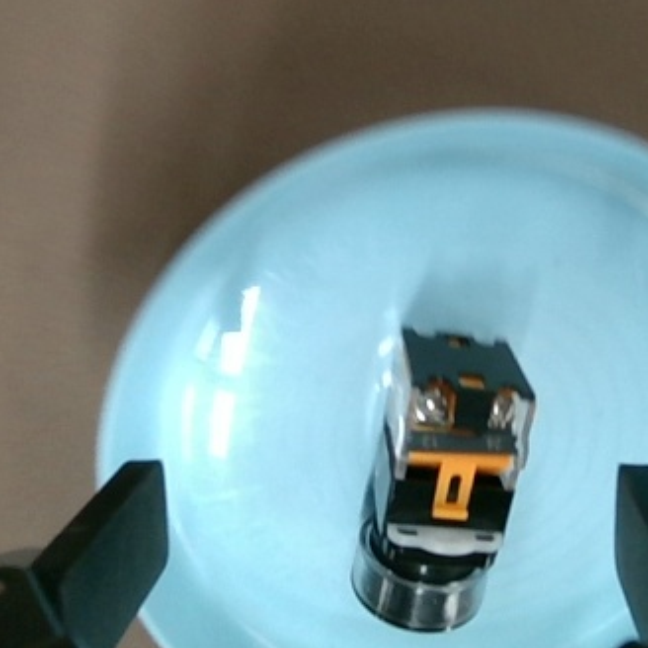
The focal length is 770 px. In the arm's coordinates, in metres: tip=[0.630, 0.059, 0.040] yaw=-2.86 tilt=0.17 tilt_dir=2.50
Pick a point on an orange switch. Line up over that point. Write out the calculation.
Orange switch: at (451, 494)
Spot straight below the gripper: (391, 492)
Offset right in the picture ~ 0.013 m
Offset up in the picture ~ -0.002 m
Picture right, in the arm's axes = (cos(yaw), sin(yaw)) = (cos(-2.86), sin(-2.86)) = (-0.961, -0.278)
Picture up, in the arm's axes = (-sin(yaw), cos(yaw)) = (0.278, -0.961)
Move = offset right * picture right + offset up * picture up = 0.013 * (-0.961, -0.278) + (-0.002) * (0.278, -0.961) = (-0.013, -0.002) m
New position = tip + move = (0.630, 0.059) + (-0.013, -0.002) = (0.617, 0.057) m
Length of the move = sqrt((-0.013)**2 + (-0.002)**2) = 0.013 m
Lined up to begin with (within 0.02 m)? 0.013 < 0.02, so yes
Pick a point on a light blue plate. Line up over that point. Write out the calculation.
Light blue plate: at (633, 271)
Spot straight below the gripper: (391, 492)
Offset right in the picture ~ 0.064 m
Offset up in the picture ~ 0.040 m
Picture right, in the arm's axes = (cos(yaw), sin(yaw)) = (cos(-2.86), sin(-2.86)) = (-0.961, -0.278)
Picture up, in the arm's axes = (-sin(yaw), cos(yaw)) = (0.278, -0.961)
Move = offset right * picture right + offset up * picture up = 0.064 * (-0.961, -0.278) + 0.040 * (0.278, -0.961) = (-0.050, -0.056) m
New position = tip + move = (0.630, 0.059) + (-0.050, -0.056) = (0.580, 0.003) m
Length of the move = sqrt((-0.050)**2 + (-0.056)**2) = 0.075 m
Lined up to begin with (within 0.02 m)? 0.075 >= 0.02, so no
